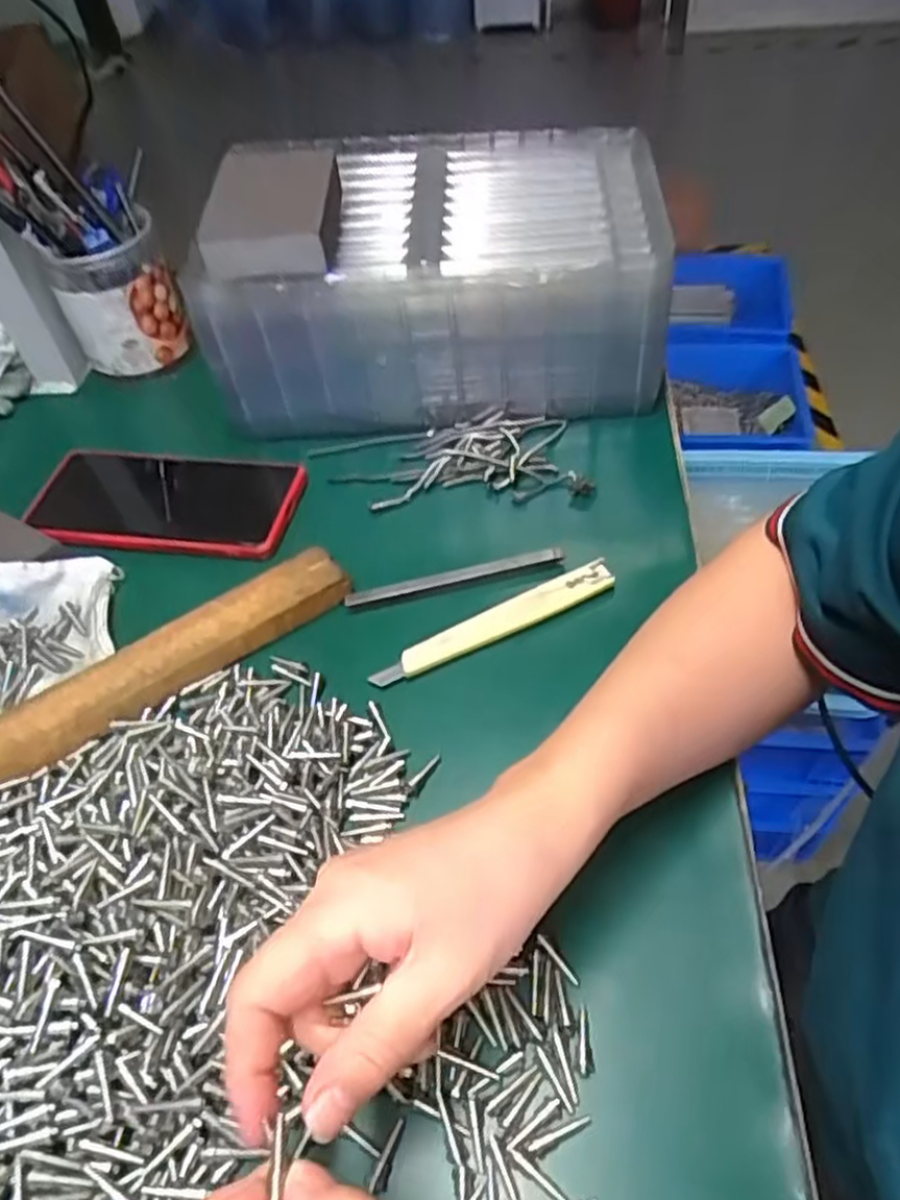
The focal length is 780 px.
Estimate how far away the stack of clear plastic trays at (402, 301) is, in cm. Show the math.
Endpoints: (186, 298), (674, 267)
Actual span ~ 32.9 cm
Span in pixels = sqrt((674 - 186)**2 + (298 - 267)**2) = 489 px
Depth = focal length * actual span / span in pixels = 780 * 32.9 / 489 = 52.5 cm
